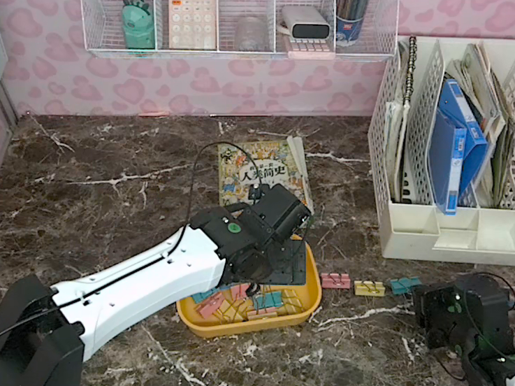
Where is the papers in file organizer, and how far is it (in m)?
(472, 75), 0.968 m
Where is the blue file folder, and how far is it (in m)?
(457, 149), 0.883 m
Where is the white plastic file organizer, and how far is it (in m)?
(466, 136), 0.872 m
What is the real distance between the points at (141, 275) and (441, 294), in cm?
50.7
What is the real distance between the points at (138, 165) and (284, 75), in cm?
38.5
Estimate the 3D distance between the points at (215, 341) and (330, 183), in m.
0.41
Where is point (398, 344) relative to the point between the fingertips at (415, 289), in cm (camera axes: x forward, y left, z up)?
-2.1, 3.6, -8.8
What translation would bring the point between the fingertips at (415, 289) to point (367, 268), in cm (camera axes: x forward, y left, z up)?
7.5, 6.3, 2.1
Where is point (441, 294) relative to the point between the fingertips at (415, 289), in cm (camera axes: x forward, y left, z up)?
-10.5, -0.3, 1.7
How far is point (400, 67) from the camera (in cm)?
94.2
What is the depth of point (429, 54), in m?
1.00
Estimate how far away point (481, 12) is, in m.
1.07
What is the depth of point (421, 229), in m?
1.01
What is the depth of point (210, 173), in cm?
112.8
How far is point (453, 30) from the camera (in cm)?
110.3
